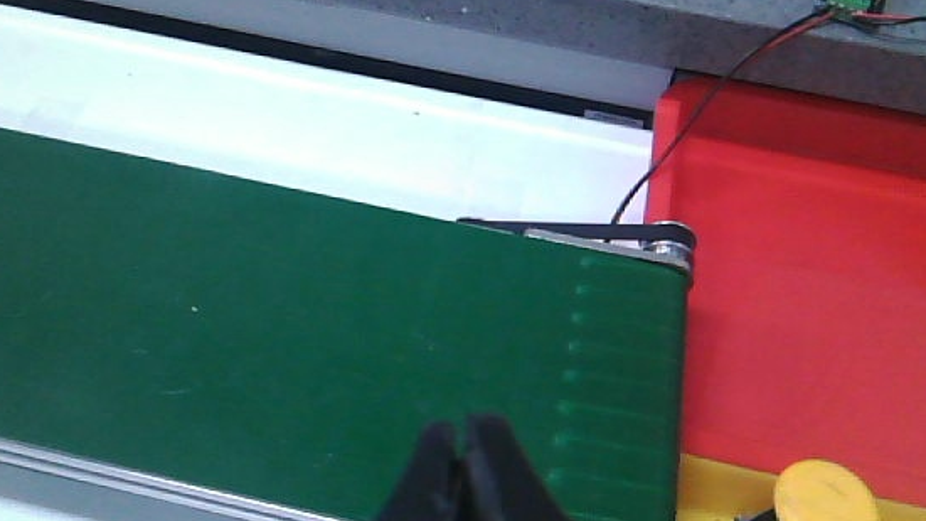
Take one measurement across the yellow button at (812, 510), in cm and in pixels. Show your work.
True span ≈ 3.7 cm
Edges: (775, 510), (876, 510)
Span in the image = 876 - 775 = 101 px
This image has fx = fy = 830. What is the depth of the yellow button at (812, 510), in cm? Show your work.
Depth = focal length × true span / span in the image = 830 × 3.7 / 101 = 30.4 cm
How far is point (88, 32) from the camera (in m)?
0.561
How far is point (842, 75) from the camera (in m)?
0.464
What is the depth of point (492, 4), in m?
0.480
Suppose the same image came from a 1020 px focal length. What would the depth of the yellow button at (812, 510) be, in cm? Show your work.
Depth = focal length × true span / span in the image = 1020 × 3.7 / 101 = 37.4 cm
